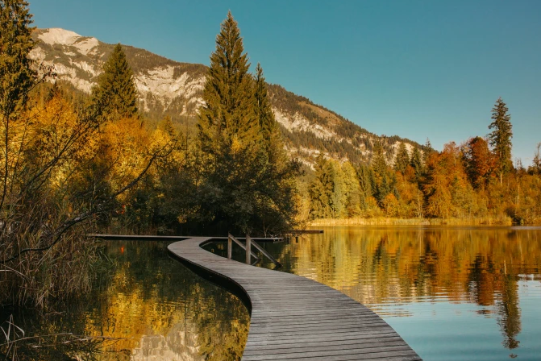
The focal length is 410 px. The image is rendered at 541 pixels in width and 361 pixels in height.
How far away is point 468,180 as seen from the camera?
157ft

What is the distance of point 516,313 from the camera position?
280 inches

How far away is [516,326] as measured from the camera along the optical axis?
637 cm

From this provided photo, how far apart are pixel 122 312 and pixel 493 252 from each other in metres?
15.3

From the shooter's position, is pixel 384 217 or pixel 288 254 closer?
pixel 288 254

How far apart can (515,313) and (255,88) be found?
28278mm

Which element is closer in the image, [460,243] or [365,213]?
[460,243]

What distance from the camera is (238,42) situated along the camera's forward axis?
30017 millimetres

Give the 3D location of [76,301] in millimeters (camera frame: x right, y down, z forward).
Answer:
(-3410, 2129, 7097)

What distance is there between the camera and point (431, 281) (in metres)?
10.4

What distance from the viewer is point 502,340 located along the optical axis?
222 inches

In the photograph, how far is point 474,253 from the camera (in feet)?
54.3

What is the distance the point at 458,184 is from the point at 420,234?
16.8m

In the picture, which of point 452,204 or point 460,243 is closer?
point 460,243

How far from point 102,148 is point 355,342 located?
74.6 feet

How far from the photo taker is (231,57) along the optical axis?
97.6ft

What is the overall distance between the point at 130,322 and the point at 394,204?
51.3 m

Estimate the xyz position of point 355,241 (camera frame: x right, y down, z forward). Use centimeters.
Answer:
(493, 351, 2354)

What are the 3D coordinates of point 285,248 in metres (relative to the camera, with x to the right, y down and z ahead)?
(0.67, 3.17, 18.94)

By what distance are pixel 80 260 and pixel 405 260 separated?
36.3ft

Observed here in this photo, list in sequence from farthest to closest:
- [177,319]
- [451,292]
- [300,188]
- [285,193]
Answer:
[300,188]
[285,193]
[451,292]
[177,319]

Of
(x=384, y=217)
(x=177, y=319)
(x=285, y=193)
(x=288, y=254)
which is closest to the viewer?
(x=177, y=319)

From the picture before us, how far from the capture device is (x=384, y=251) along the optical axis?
59.4ft
